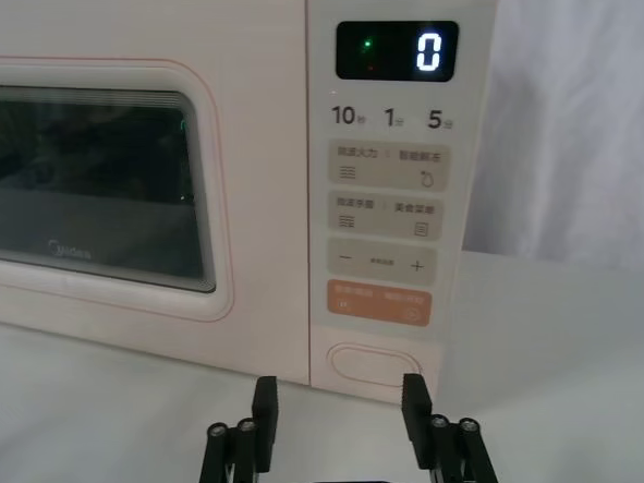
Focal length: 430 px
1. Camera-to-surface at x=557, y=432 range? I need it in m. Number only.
0.271
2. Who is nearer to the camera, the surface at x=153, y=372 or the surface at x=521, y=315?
surface at x=153, y=372
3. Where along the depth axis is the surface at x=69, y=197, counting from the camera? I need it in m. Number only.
0.278
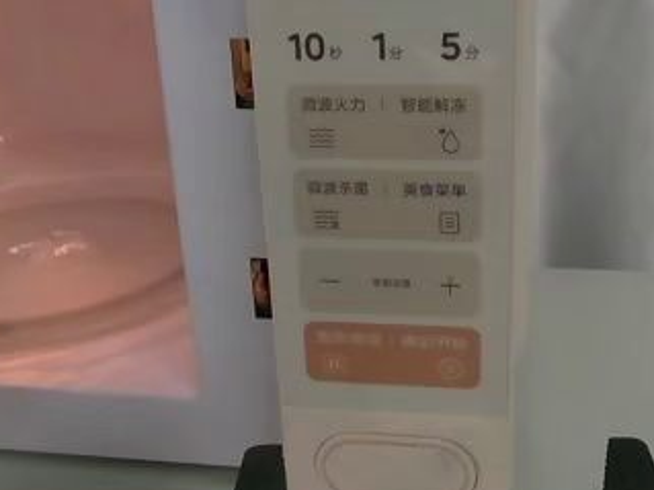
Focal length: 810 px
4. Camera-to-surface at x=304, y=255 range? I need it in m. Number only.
0.262
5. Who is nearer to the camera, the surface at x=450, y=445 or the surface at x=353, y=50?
surface at x=353, y=50
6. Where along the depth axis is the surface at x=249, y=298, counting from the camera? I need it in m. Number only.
0.275
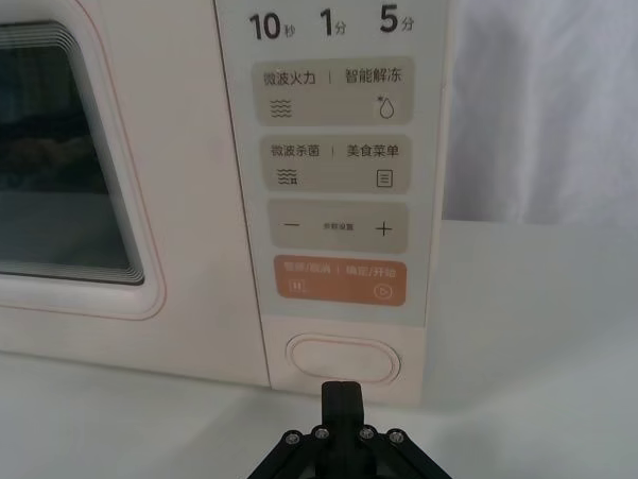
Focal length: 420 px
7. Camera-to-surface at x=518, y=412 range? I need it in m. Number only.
0.223
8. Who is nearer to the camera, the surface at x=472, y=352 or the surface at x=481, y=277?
surface at x=472, y=352
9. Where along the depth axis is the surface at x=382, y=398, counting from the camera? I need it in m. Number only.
0.215
